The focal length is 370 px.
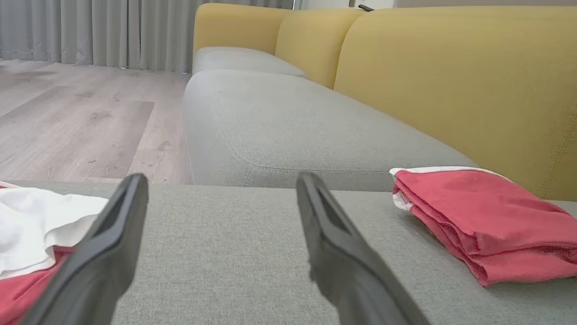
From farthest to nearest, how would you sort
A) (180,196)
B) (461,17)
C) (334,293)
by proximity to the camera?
(461,17)
(180,196)
(334,293)

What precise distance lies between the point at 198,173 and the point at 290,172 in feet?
1.081

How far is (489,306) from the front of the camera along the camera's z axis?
31.8 centimetres

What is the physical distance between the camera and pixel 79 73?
2.894 metres

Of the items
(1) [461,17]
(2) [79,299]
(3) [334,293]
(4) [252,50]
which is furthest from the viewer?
(4) [252,50]

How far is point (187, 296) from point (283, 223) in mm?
145

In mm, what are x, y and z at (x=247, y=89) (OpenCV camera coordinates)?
(-124, -221, 1141)

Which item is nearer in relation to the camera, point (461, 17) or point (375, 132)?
point (375, 132)

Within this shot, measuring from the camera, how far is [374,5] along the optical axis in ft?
6.944

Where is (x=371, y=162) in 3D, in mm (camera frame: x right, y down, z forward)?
(152, 0, 746)

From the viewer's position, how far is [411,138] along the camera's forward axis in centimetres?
91.1

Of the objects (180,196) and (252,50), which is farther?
(252,50)

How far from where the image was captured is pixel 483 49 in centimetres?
95.9

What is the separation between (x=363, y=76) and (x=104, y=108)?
4.725 feet

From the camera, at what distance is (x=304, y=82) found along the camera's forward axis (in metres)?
1.474

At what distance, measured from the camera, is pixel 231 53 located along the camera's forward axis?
7.634ft

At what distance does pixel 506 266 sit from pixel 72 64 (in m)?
3.734

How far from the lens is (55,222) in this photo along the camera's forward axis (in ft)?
0.820

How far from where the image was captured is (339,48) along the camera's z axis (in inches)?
70.38

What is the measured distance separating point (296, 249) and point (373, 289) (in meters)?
0.277

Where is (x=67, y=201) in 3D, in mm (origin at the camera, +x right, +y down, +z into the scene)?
(-178, 32, 278)

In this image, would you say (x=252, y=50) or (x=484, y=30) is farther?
(x=252, y=50)

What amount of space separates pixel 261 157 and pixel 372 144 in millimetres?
247
